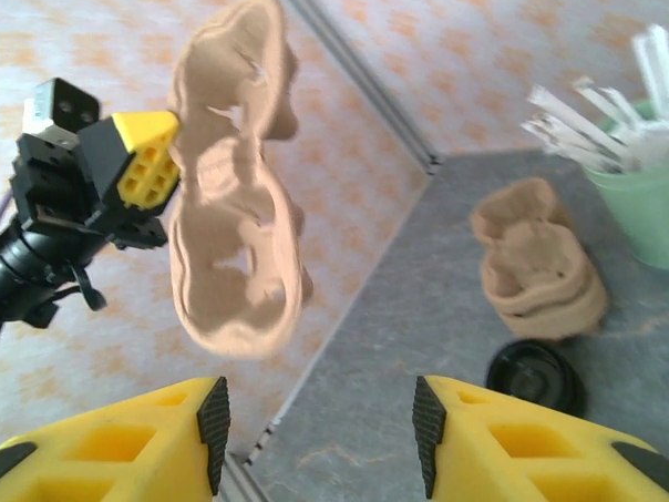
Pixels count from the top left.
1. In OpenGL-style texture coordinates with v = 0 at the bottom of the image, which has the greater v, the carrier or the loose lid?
the carrier
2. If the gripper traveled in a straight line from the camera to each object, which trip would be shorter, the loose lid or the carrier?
the carrier
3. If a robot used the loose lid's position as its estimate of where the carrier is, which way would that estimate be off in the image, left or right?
right
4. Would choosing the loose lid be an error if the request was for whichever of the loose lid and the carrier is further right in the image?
no
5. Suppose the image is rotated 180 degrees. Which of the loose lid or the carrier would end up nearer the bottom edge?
the carrier
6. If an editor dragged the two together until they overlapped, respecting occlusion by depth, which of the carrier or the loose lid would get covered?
the loose lid
